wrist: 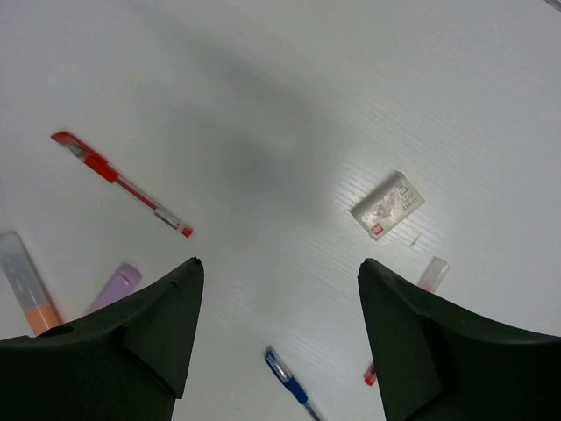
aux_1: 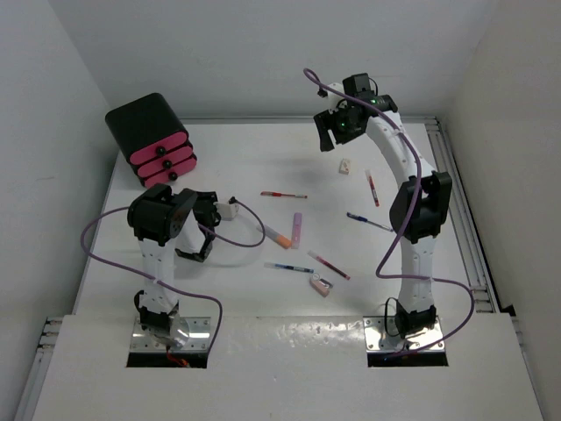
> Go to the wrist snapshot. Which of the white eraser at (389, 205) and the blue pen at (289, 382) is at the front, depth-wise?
The white eraser.
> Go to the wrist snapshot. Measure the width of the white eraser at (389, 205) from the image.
36 mm.
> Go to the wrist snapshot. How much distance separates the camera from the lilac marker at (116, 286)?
320 mm.
